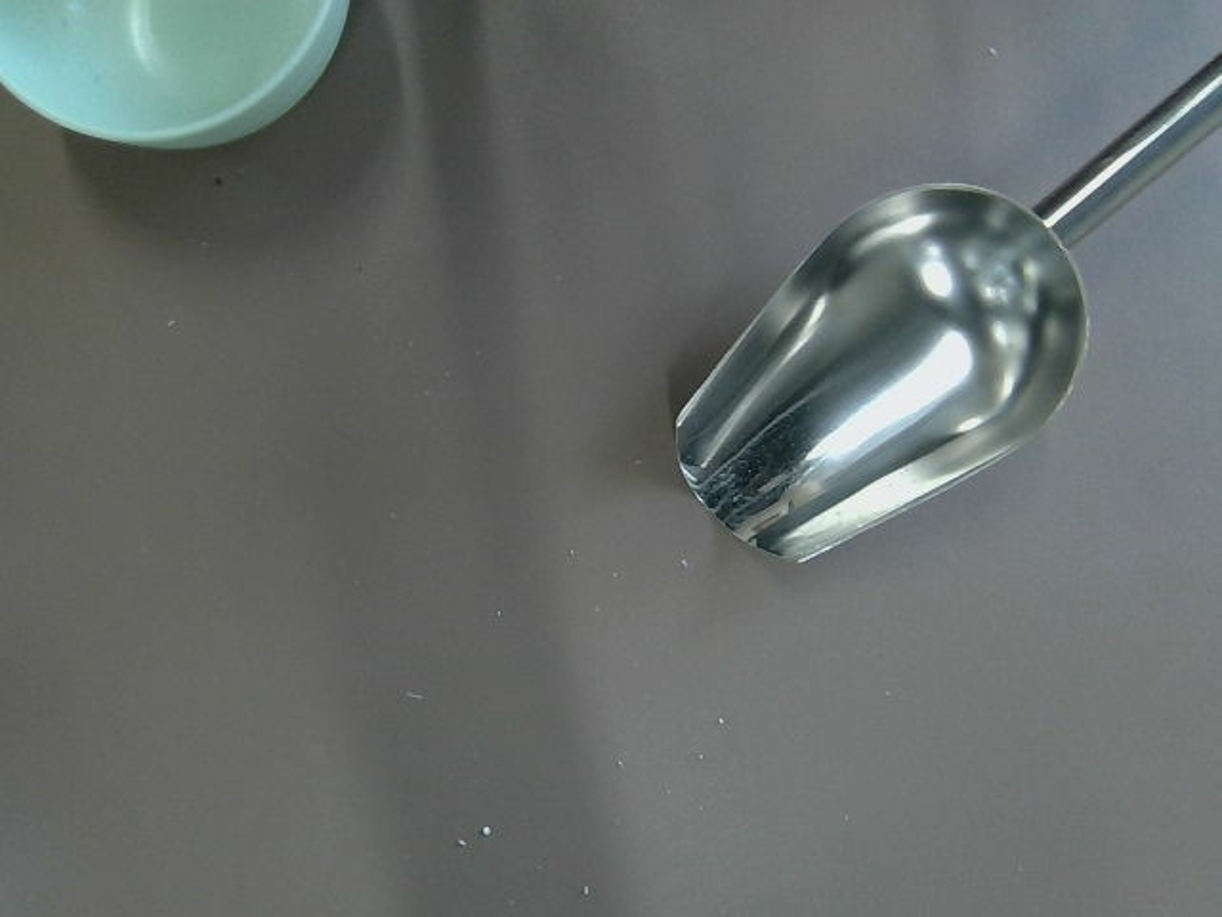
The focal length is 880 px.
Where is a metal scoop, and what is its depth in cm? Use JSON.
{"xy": [886, 373], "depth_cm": 30.9}
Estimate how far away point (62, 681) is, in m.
0.35
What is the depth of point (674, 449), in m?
0.34
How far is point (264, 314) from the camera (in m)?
0.34
